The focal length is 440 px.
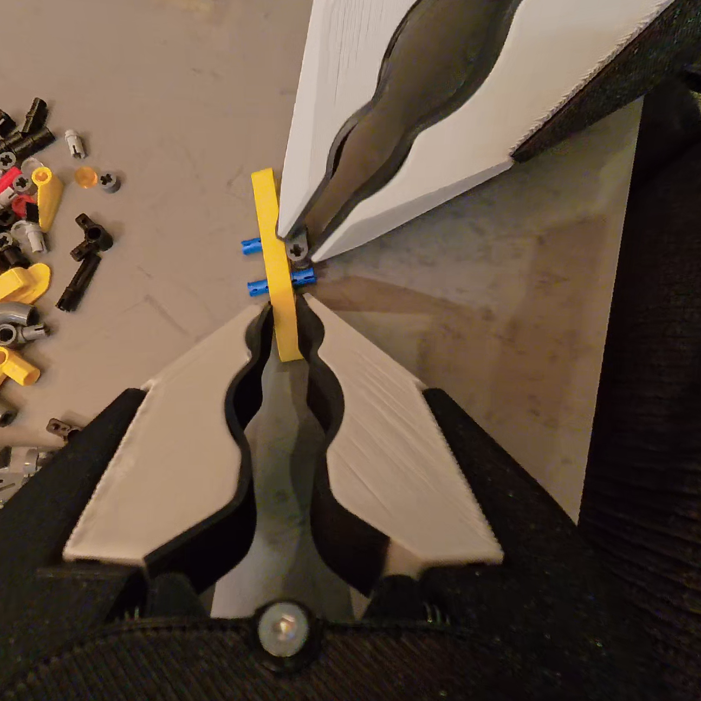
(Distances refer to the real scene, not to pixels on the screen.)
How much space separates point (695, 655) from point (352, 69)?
178mm

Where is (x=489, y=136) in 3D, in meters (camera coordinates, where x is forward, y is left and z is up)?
(0.118, -0.034, 0.054)

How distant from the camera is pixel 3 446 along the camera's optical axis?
124 millimetres

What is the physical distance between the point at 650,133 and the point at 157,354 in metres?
0.249

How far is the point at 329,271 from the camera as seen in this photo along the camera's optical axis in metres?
0.158

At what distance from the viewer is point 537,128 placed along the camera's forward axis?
0.116 metres

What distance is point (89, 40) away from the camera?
0.170 m

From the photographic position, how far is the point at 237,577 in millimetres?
132

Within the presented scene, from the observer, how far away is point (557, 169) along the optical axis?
6.93 inches

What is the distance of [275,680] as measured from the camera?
0.154 ft

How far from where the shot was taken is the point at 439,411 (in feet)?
0.310

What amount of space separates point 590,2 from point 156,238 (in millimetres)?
138

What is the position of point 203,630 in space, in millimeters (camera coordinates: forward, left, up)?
(49, 18, -33)

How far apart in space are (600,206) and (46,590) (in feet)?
0.644

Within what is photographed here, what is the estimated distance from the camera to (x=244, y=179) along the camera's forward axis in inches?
6.41

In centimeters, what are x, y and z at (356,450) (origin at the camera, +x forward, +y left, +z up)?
(8.2, 0.0, -1.9)
